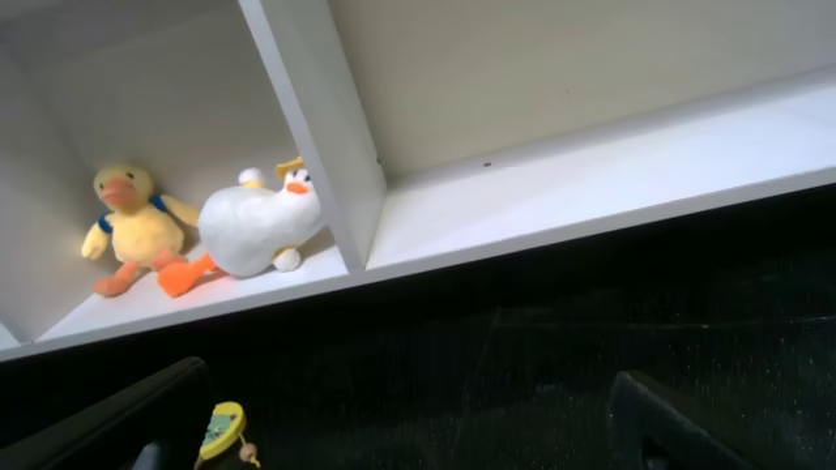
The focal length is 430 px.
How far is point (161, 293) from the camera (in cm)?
38.5
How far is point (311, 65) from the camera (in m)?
0.30
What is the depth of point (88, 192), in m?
0.45
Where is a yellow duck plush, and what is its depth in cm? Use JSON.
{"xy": [144, 229], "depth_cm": 42.7}
